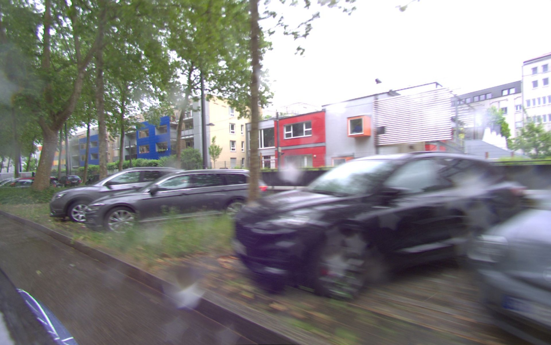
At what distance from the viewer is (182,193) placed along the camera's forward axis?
277 inches

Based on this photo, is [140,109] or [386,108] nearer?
[386,108]

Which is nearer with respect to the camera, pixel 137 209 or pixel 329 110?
pixel 137 209

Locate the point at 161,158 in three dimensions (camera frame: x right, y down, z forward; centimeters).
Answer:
(-1605, -186, 4209)

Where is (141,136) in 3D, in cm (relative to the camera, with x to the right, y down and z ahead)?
(-2517, -650, 5546)

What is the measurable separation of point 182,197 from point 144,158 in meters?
46.6

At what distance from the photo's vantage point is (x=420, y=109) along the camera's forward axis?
23176 millimetres

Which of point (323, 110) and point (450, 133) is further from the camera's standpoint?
point (323, 110)

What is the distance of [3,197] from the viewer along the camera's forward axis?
1531 centimetres

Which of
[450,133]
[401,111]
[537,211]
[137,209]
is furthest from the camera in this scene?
[401,111]

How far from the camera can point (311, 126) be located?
30301 millimetres

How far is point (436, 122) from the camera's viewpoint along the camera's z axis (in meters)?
22.4

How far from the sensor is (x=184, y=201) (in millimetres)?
7041

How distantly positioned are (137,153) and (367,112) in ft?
142

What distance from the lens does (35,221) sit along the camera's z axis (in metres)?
8.34

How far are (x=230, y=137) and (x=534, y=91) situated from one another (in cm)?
6555

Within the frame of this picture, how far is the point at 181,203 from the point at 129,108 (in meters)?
30.5

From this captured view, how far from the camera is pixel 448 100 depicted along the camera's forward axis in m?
21.8

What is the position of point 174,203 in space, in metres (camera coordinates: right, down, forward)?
(-1.93, 0.62, 5.70)

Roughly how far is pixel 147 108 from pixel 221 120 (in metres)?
15.4

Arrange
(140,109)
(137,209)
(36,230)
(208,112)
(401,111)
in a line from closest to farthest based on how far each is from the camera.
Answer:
1. (137,209)
2. (36,230)
3. (401,111)
4. (140,109)
5. (208,112)

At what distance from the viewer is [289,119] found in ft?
107

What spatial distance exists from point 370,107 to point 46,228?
2518 centimetres
